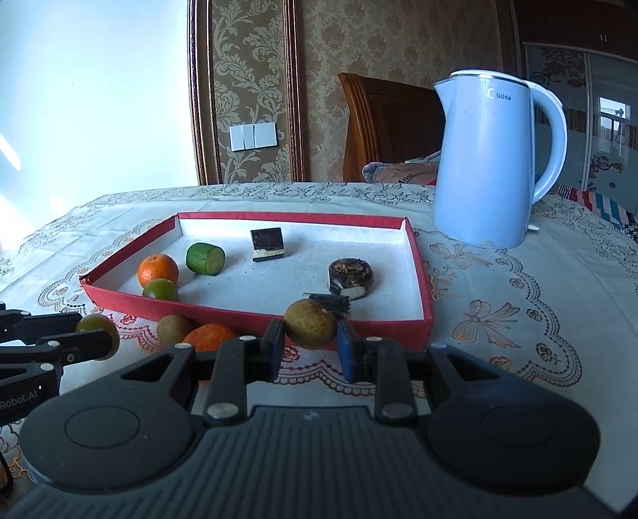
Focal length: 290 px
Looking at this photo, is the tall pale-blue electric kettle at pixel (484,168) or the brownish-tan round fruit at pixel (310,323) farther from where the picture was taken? tall pale-blue electric kettle
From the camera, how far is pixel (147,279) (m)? 0.262
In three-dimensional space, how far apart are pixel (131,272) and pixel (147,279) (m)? 0.072
